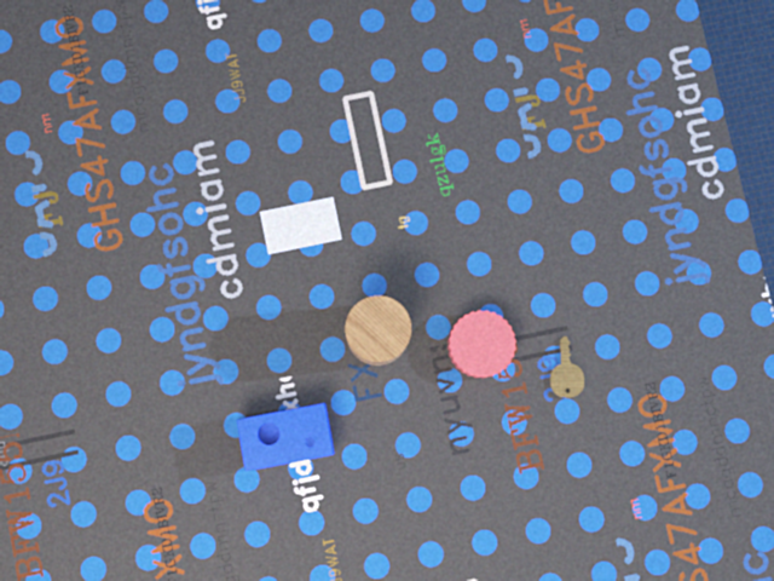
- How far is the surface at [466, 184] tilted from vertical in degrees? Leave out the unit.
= 90
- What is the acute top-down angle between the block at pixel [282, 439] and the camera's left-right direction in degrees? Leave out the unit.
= 11
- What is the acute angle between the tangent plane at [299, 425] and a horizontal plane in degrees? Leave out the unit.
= 0
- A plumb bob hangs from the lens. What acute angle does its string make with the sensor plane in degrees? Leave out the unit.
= 83
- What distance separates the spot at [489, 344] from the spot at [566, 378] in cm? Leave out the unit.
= 7
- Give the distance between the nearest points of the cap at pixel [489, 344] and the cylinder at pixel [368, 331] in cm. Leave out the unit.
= 3
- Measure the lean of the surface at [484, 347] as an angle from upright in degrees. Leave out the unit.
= 90
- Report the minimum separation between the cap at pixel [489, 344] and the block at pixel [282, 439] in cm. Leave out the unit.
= 10
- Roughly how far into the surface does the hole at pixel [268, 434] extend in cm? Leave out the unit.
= 1
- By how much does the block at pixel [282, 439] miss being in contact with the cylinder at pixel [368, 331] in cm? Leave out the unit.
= 4
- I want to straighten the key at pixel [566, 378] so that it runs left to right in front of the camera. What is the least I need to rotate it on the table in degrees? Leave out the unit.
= 89
